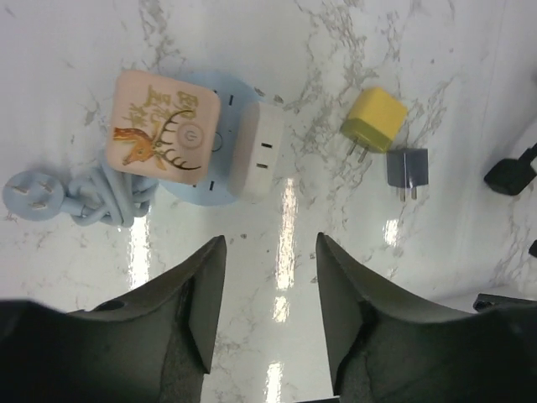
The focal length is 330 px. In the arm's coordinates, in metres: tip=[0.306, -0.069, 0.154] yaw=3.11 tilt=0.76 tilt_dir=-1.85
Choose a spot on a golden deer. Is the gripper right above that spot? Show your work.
Golden deer: at (148, 146)
Spot straight below the gripper: (234, 201)
Error right in the image ≈ -0.056 m
Error up in the image ≈ 0.045 m
Image right, in the arm's axes = (cos(yaw), sin(yaw)) = (cos(3.11), sin(3.11)) = (-1.000, 0.032)
Image up, in the arm's axes = (-sin(yaw), cos(yaw)) = (-0.032, -1.000)
Move = error right × image right + error up × image up = -0.056 × (-1.000, 0.032) + 0.045 × (-0.032, -1.000) = (0.055, -0.047) m
New position = tip + move = (0.306, -0.069) + (0.055, -0.047) = (0.361, -0.116) m
Distance to move = √(0.055² + (-0.047)²) = 0.072 m
Lined up (within 0.02 m)? 0.072 ≥ 0.02, so no
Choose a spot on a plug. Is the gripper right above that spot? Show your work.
Plug: at (407, 163)
Spot straight below the gripper: (234, 201)
Error right in the image ≈ 0.152 m
Error up in the image ≈ 0.032 m
Image right, in the arm's axes = (cos(yaw), sin(yaw)) = (cos(3.11), sin(3.11)) = (-1.000, 0.032)
Image up, in the arm's axes = (-sin(yaw), cos(yaw)) = (-0.032, -1.000)
Move = error right × image right + error up × image up = 0.152 × (-1.000, 0.032) + 0.032 × (-0.032, -1.000) = (-0.153, -0.027) m
New position = tip + move = (0.306, -0.069) + (-0.153, -0.027) = (0.153, -0.096) m
Distance to move = √((-0.153)² + (-0.027)²) = 0.155 m
Lined up (within 0.02 m)? 0.155 ≥ 0.02, so no
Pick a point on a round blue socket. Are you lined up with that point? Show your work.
Round blue socket: at (236, 94)
Spot straight below the gripper: (234, 201)
Error right in the image ≈ 0.000 m
Error up in the image ≈ 0.085 m
Image right, in the arm's axes = (cos(yaw), sin(yaw)) = (cos(3.11), sin(3.11)) = (-1.000, 0.032)
Image up, in the arm's axes = (-sin(yaw), cos(yaw)) = (-0.032, -1.000)
Move = error right × image right + error up × image up = 0.000 × (-1.000, 0.032) + 0.085 × (-0.032, -1.000) = (-0.003, -0.085) m
New position = tip + move = (0.306, -0.069) + (-0.003, -0.085) = (0.303, -0.154) m
Distance to move = √((-0.003)² + (-0.085)²) = 0.085 m
Lined up (within 0.02 m)? 0.085 ≥ 0.02, so no
